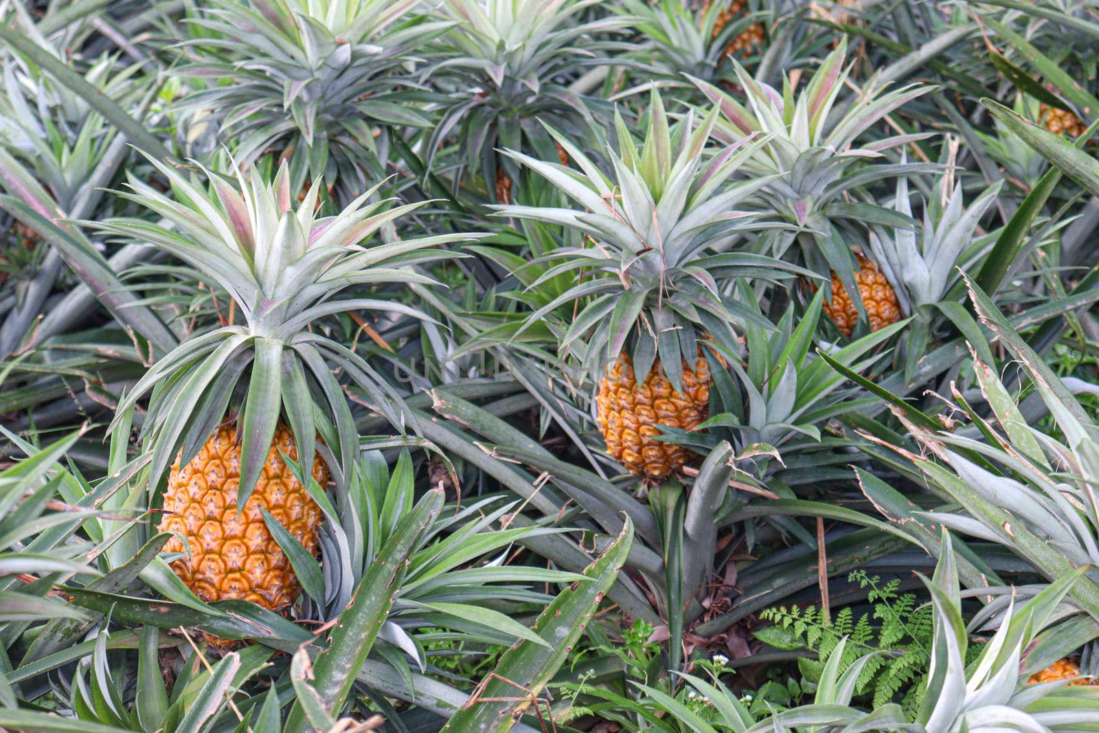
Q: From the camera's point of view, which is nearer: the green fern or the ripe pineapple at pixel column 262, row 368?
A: the ripe pineapple
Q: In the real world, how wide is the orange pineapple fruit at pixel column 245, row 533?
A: approx. 128 millimetres
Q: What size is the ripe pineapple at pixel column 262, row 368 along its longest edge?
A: approx. 351 millimetres
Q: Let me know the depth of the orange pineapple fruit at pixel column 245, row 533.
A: approx. 990 millimetres
